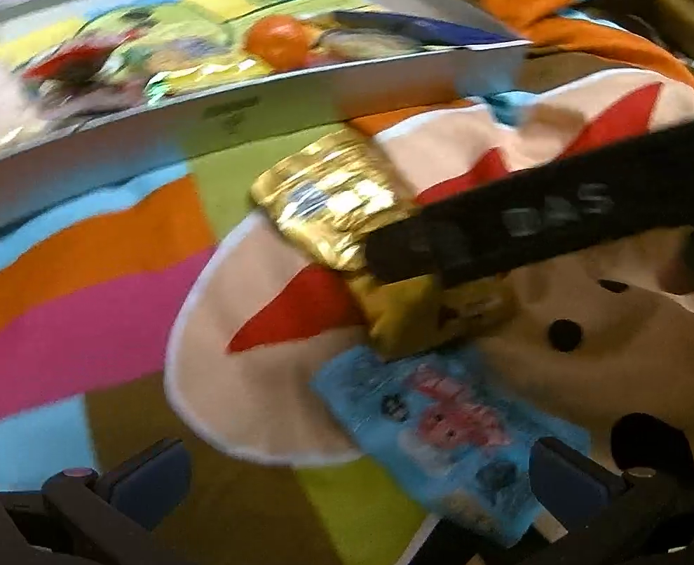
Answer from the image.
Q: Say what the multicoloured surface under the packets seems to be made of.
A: Fabric
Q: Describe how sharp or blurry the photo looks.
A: Somewhat blurry
Q: What's the depth to the gold packet at 333,197? (in cm)
A: Approx. 20.4 centimeters
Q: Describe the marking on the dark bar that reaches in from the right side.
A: It has pale grey lettering that appears to include "DAS".
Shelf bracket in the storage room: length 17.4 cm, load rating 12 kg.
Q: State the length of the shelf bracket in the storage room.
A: 17.4 cm
